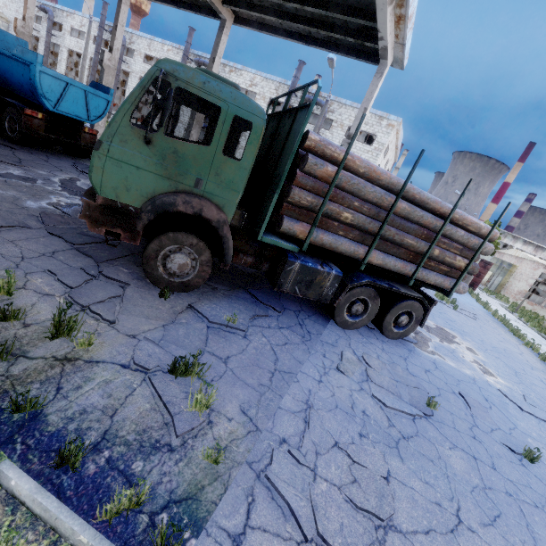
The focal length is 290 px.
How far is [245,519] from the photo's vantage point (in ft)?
8.45

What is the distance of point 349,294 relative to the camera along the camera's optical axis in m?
6.77

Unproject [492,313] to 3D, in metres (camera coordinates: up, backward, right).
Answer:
(-2.67, -18.75, 14.48)

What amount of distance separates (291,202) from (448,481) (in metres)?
4.82

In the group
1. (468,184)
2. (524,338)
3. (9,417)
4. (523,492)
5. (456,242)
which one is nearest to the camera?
(9,417)

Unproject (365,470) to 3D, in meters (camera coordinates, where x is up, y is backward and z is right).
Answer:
(-2.41, -3.50, 1.13)

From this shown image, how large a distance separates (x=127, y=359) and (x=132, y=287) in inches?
67.0

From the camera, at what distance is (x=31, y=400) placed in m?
2.62

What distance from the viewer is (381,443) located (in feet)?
13.4

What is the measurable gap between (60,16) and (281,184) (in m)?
55.2

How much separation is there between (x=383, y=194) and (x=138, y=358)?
16.7 feet

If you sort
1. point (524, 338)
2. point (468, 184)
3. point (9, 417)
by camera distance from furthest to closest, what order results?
point (524, 338) → point (468, 184) → point (9, 417)

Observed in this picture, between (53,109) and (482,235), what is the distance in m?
14.4

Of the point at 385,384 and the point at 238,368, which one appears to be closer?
the point at 238,368

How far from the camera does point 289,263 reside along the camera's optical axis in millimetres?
5725

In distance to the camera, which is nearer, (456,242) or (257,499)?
(257,499)

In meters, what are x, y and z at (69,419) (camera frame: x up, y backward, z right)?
(-1.40, -2.76, -1.94)

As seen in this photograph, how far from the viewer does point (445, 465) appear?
420 centimetres

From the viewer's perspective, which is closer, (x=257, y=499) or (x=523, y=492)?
(x=257, y=499)

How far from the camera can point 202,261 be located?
546cm

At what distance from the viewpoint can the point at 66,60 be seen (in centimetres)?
3934

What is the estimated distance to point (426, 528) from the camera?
10.4 feet

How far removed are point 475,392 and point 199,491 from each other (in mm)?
7037
